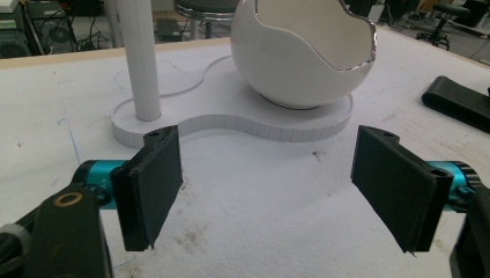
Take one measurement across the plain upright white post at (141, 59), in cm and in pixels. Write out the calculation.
True span ~ 1.9 cm
Opposite edges: (127, 61), (155, 58)
Apparent span = sqrt((155 - 127)**2 + (61 - 58)**2) = 28 px
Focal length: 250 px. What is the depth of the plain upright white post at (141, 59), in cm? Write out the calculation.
Depth = focal length * true span / apparent span = 250 * 1.9 / 28 = 17.0 cm
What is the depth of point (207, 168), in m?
0.190
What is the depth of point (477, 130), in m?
0.291
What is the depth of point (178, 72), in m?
0.294
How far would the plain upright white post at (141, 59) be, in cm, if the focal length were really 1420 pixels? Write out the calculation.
Depth = focal length * true span / apparent span = 1420 * 1.9 / 28 = 96.4 cm
